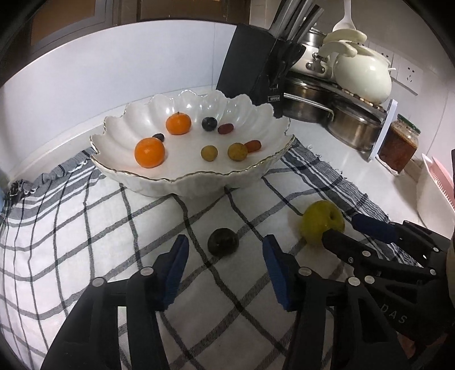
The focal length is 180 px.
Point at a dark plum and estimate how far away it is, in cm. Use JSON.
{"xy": [222, 242], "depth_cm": 14.8}
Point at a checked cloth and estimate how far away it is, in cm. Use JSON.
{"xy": [85, 228], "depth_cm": 16.1}
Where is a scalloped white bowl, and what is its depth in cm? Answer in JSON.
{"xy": [199, 182], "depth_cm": 13.9}
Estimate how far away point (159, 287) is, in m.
0.067
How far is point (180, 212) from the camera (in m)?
0.189
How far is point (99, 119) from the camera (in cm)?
26.9
